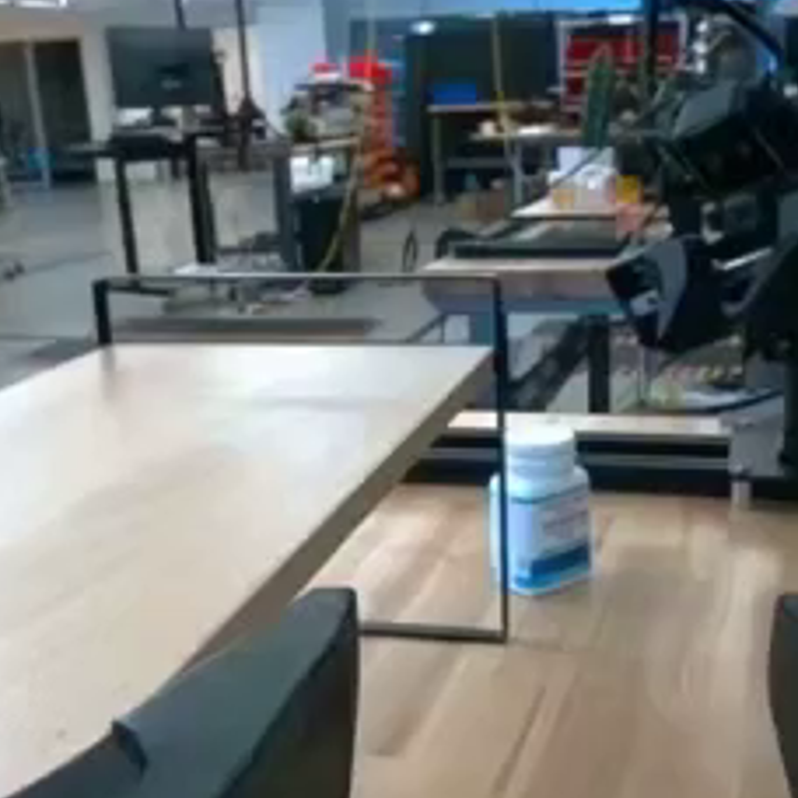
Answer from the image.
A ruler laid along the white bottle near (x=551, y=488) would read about 91 mm.
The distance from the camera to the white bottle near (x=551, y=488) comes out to 597 mm.
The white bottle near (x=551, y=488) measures 55 mm across.
